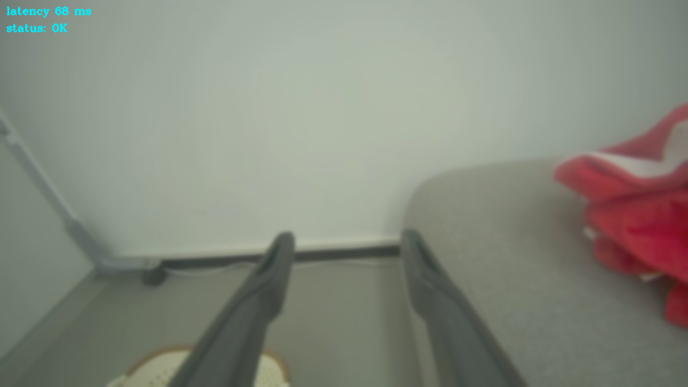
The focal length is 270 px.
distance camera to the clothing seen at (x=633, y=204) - 0.189 m
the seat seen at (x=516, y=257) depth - 0.280 m
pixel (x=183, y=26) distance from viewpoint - 0.515 m
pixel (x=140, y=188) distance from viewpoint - 0.733 m
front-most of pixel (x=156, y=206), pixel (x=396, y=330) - Pixel (x=396, y=330)
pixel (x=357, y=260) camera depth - 0.833 m
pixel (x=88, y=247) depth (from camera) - 0.800 m
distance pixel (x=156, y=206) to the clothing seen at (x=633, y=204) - 0.959 m
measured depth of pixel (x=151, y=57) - 0.549 m
